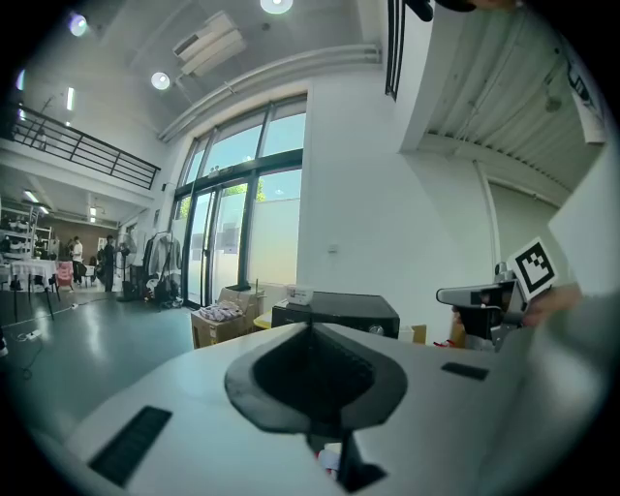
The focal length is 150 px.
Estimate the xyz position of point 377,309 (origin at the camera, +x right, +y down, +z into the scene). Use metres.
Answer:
(0.338, 0.291, 0.650)

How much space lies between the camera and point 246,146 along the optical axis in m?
2.553

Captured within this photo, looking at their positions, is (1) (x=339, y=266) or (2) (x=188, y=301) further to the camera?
(2) (x=188, y=301)

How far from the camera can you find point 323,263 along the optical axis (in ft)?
4.984

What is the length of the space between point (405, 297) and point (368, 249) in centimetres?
62.2

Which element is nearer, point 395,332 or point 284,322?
point 395,332

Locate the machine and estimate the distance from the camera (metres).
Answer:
(338,311), 0.639 metres

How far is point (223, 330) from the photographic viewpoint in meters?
1.134

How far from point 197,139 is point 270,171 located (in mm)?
3774

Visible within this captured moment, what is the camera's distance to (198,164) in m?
2.997

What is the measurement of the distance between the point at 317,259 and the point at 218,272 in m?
1.916

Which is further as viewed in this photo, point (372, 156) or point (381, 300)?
point (372, 156)

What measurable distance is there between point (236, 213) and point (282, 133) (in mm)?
1762

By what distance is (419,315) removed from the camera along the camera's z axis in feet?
3.943

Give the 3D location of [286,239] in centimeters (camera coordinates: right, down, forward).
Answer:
(-30.9, -14.8, 201.5)

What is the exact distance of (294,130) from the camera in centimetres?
224.9

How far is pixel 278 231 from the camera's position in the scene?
6.779ft

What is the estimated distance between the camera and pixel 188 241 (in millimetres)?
2673
